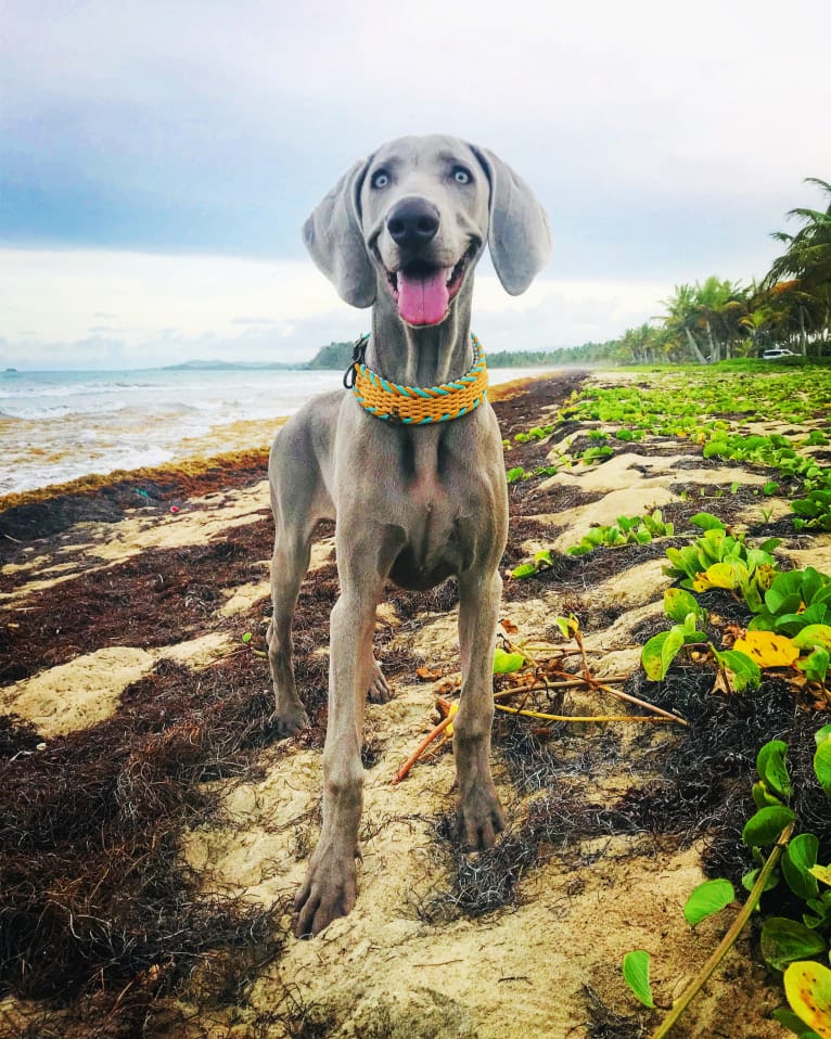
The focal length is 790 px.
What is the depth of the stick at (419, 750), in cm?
75.9
